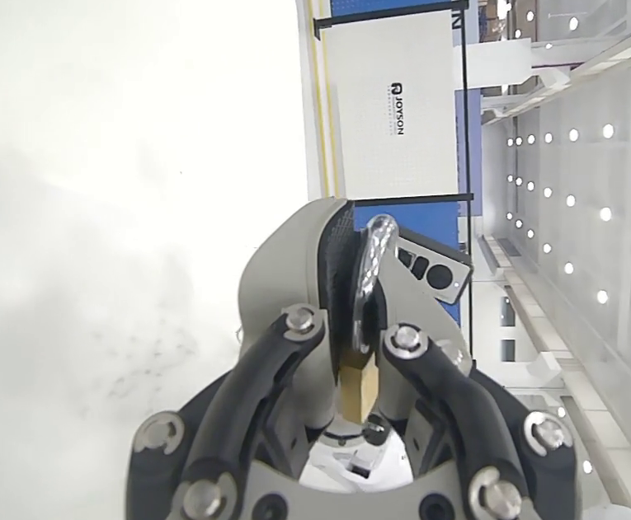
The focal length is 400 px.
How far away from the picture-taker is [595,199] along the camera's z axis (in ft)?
16.80

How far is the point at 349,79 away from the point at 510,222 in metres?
4.86

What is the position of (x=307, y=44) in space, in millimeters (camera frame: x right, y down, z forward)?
(-67, -1591, 2832)

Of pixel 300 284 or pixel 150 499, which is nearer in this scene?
pixel 150 499

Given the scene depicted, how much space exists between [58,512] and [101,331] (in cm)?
11.4

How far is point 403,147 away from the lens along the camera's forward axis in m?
3.01

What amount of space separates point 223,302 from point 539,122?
711.2 cm

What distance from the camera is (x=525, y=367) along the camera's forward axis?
19.146 ft

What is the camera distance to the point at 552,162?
19.465 feet

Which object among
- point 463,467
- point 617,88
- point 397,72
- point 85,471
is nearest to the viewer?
point 463,467

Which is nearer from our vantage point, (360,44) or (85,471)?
(85,471)

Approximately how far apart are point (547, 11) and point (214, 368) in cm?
714.0

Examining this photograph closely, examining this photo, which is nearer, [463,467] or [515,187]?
[463,467]

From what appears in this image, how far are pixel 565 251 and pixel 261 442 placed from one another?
711.8cm

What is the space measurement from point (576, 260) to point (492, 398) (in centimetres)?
685.6

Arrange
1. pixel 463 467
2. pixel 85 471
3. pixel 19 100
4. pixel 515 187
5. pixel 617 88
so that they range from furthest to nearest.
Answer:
pixel 515 187 > pixel 617 88 > pixel 85 471 > pixel 19 100 > pixel 463 467

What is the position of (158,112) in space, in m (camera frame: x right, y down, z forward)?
(-0.133, -0.125, 0.342)

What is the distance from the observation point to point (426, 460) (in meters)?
0.08

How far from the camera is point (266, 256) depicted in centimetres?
10.8

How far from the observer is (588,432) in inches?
188.34

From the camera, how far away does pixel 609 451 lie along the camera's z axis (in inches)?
173.59

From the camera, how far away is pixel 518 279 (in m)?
6.44

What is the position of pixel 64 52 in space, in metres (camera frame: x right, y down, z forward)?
(-0.159, -0.131, 0.254)
